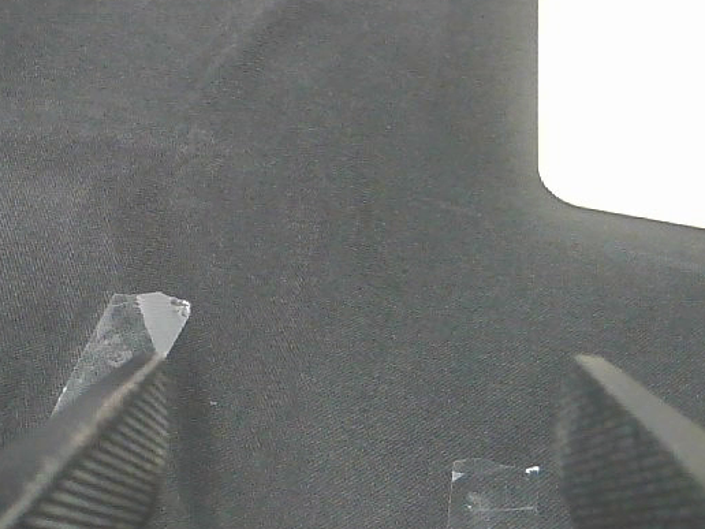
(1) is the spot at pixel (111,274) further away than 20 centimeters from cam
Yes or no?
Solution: yes
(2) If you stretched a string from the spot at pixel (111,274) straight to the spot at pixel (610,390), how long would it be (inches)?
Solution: 13.8 inches
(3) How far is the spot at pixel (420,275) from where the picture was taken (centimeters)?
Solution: 42.1 centimeters
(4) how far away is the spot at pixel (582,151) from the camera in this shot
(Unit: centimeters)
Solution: 48.0 centimeters
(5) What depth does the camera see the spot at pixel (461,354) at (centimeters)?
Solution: 39.2 centimeters
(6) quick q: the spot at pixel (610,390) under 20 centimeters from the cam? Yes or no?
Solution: yes
